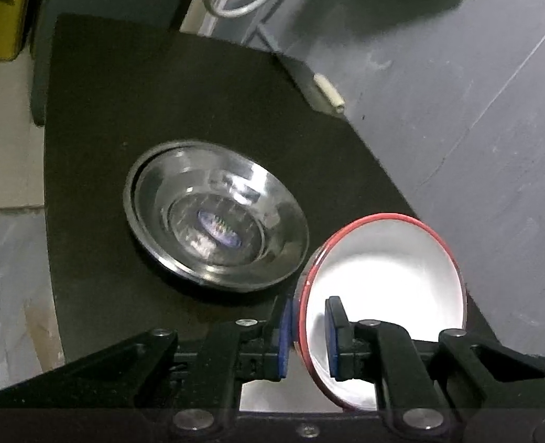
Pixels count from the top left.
Could you work out the distance between the spot at [270, 11] and the spot at [92, 297] (cm)? Tell me briefly.
=> As the crow flies, the spot at [270, 11] to the spot at [92, 297] is 80.7 cm.
Check if the spot at [418, 314] is closer to camera than the spot at [27, 255].
=> Yes.
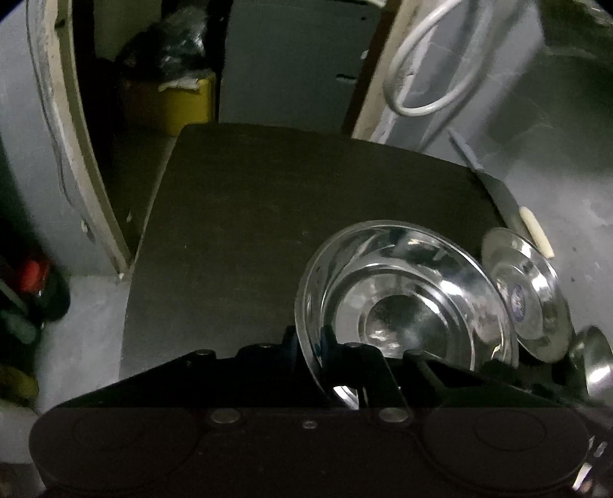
Could you work out the distance between the spot at [257, 21] and the spot at [191, 91] (cm)? Tell me briefly.
=> As the crow flies, the spot at [257, 21] to the spot at [191, 91] is 70.9 cm.
Check if the spot at [395, 160] is closer to camera than the spot at [372, 43].
=> Yes.
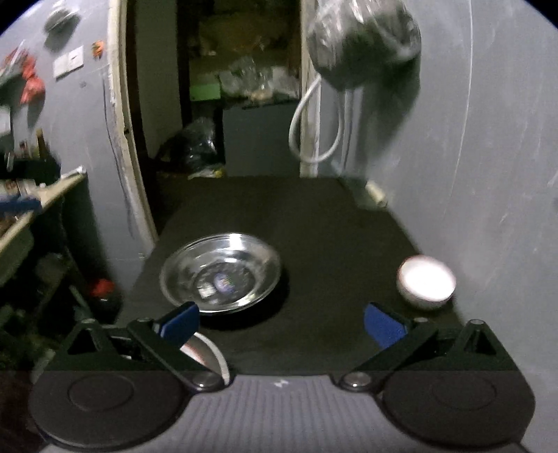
Could you work out the distance between the spot at [155, 252] and the spot at [287, 157] (cm)? Tell me briefly.
=> As the crow flies, the spot at [155, 252] to the spot at [287, 157] is 103.4 cm.
Check if the spot at [195, 100] is closer to camera than the spot at [287, 157].
=> No.
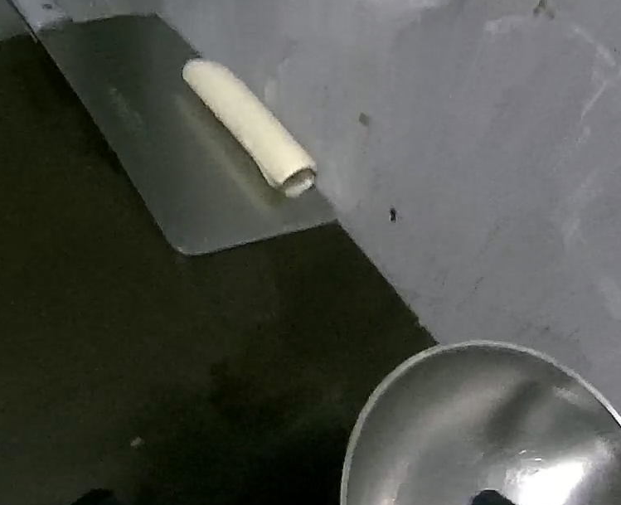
Could you work out the distance between the spot at [21, 210] and the spot at [402, 88] (cm)? Tell me briefly.
=> As the crow flies, the spot at [21, 210] to the spot at [402, 88] is 16.5 cm.
Check if the spot at [24, 425] is closer to camera than the spot at [137, 187].
=> Yes.
